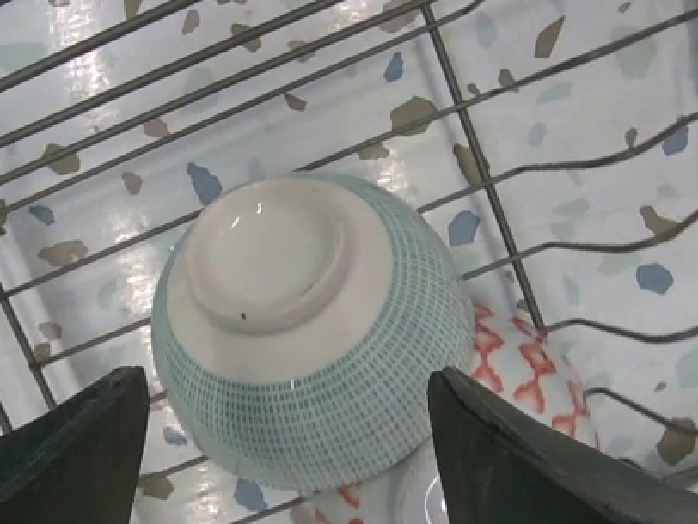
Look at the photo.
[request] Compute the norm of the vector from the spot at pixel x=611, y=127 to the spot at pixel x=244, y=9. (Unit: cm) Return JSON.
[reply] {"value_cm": 15.5}
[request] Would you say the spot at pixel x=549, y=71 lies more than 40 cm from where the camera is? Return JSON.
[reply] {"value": false}
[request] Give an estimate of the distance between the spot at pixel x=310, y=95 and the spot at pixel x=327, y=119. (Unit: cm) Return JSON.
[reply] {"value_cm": 1.2}
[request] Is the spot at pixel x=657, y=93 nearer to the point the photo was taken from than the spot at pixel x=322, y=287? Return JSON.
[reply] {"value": false}
